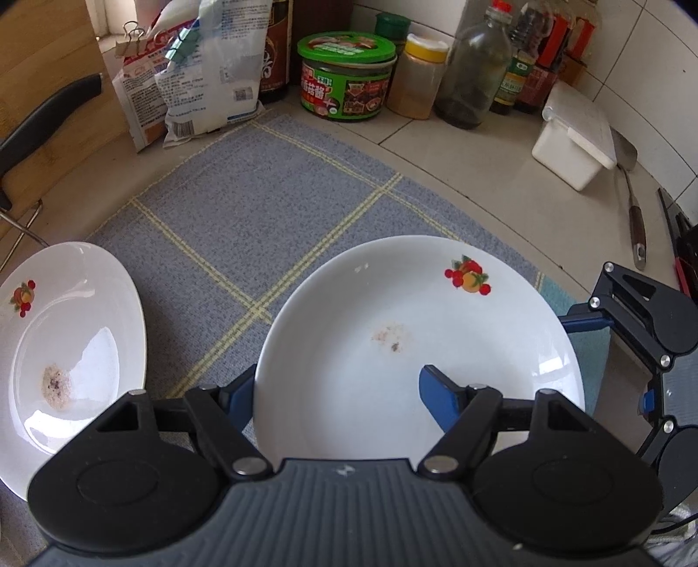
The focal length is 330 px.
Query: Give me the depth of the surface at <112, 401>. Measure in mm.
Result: 153 millimeters.
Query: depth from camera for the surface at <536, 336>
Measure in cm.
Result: 16.1 centimeters.
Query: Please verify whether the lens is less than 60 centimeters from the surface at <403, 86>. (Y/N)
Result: Y.
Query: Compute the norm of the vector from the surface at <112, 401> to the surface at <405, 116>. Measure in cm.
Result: 39.0 centimeters.
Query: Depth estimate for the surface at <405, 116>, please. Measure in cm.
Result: 33.5 centimeters.
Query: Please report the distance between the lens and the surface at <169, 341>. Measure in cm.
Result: 18.3 centimeters.
